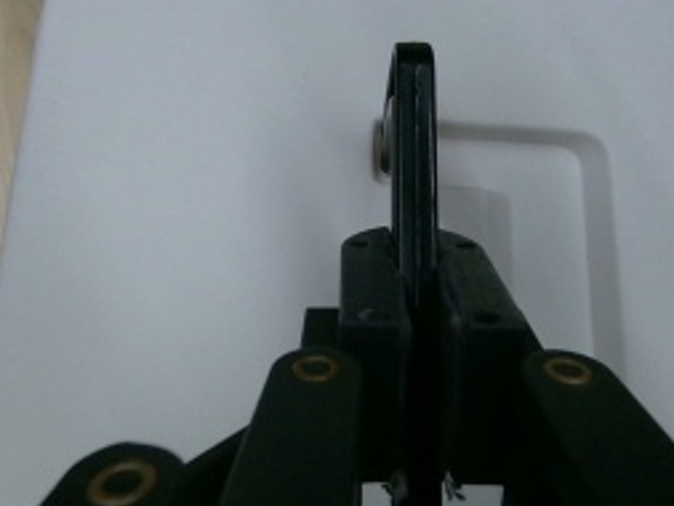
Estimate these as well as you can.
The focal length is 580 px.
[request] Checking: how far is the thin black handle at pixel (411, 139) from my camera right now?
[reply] ~9.4 cm.
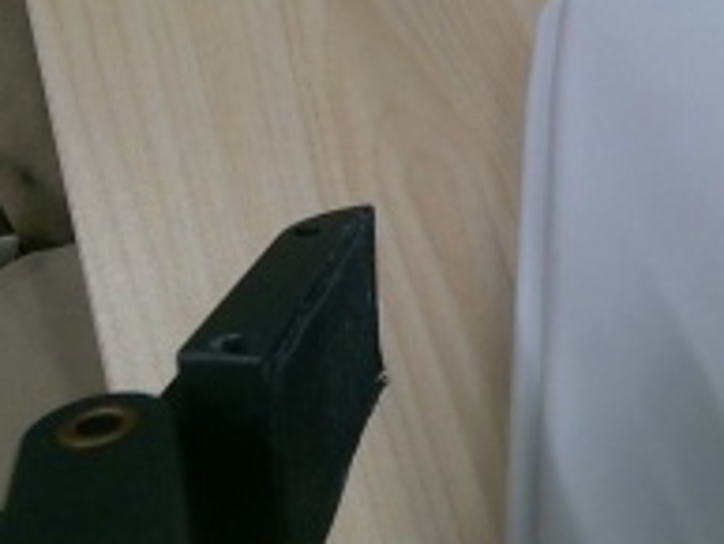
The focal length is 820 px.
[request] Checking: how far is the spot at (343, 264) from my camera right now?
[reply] ~9.1 cm.
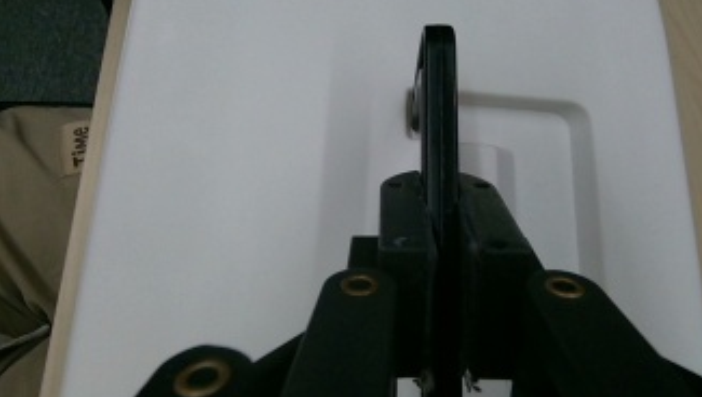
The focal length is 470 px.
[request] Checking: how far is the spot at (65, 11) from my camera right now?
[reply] ~112.2 cm.
